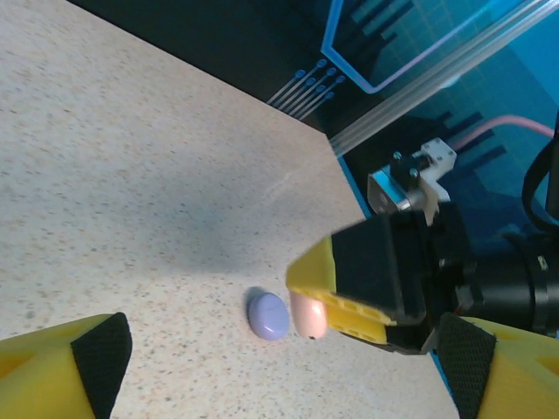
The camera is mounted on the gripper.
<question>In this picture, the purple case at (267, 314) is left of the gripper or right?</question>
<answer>left</answer>
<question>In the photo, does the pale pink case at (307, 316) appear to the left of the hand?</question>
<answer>No</answer>
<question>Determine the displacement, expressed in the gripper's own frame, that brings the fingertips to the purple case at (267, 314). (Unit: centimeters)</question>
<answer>1.7 to the left, then 17.8 down, then 18.9 forward</answer>
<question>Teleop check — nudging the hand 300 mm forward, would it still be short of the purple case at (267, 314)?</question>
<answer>No</answer>
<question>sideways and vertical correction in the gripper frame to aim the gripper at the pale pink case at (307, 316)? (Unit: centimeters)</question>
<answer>1.4 to the right, then 7.8 down</answer>
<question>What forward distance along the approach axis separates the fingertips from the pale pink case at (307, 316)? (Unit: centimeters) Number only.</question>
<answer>8.6</answer>
